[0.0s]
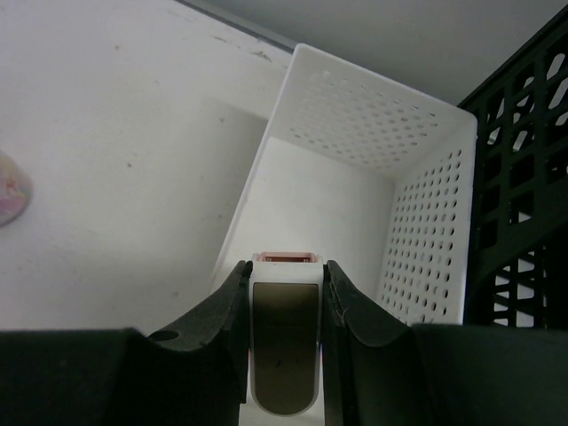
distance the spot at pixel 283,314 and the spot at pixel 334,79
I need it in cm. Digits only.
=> 15.4
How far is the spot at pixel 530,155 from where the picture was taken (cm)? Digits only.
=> 16.7
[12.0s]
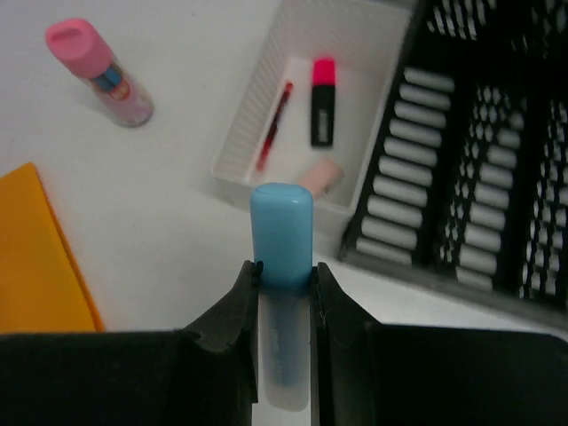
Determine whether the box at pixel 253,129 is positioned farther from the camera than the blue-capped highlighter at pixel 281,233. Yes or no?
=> Yes
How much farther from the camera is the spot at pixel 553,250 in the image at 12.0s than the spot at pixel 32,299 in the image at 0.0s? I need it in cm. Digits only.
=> 12.9
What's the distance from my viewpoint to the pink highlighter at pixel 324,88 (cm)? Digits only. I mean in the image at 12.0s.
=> 38.3
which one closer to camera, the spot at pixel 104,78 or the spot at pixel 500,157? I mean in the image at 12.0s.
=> spot at pixel 104,78
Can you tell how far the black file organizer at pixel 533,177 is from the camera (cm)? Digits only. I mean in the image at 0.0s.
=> 16.0
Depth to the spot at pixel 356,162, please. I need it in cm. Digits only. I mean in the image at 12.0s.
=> 38.0
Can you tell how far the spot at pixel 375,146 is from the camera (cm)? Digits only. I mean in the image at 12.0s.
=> 28.7
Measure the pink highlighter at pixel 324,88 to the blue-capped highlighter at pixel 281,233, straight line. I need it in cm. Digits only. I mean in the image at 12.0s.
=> 30.2
